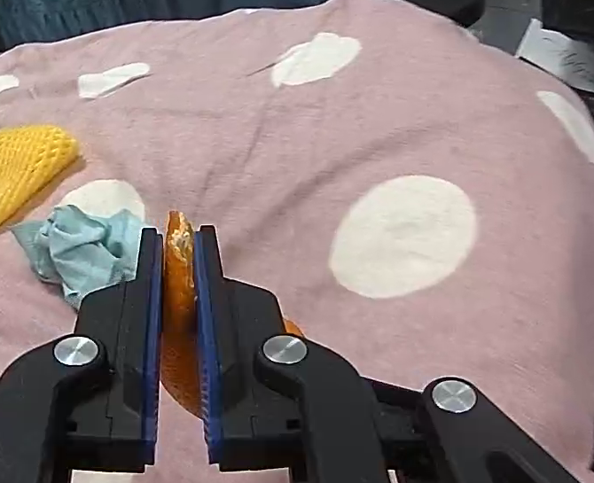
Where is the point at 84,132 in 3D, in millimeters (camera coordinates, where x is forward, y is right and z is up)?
(393, -163, 82)

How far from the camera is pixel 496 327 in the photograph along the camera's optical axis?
0.707 feet

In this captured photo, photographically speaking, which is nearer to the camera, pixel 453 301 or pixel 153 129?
pixel 453 301

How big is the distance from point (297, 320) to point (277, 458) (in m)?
0.175

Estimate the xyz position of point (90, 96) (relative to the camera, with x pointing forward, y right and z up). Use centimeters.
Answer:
(44.0, -17.9, 12.5)

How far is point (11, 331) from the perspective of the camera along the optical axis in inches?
11.32

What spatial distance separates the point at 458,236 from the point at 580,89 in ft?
1.720

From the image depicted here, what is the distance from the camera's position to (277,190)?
0.302m

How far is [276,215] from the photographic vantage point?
29.5 centimetres

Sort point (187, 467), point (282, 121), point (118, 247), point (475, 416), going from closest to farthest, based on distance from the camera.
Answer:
point (475, 416) < point (187, 467) < point (118, 247) < point (282, 121)

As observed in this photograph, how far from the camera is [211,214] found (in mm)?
314

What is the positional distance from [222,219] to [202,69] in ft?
0.530

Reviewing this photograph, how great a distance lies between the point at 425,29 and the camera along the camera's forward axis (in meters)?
0.382

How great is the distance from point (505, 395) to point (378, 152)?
151mm

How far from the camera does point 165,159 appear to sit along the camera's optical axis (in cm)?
34.8

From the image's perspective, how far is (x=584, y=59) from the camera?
663mm

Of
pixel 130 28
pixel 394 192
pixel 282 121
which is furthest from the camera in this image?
pixel 130 28

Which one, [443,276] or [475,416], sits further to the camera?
[443,276]

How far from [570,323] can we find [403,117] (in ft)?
0.494

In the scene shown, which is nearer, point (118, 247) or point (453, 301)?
point (453, 301)

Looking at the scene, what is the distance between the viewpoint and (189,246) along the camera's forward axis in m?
0.117

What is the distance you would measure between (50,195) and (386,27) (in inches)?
10.83

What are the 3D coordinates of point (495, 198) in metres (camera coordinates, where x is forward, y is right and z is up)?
(0.262, 0.100, 0.017)
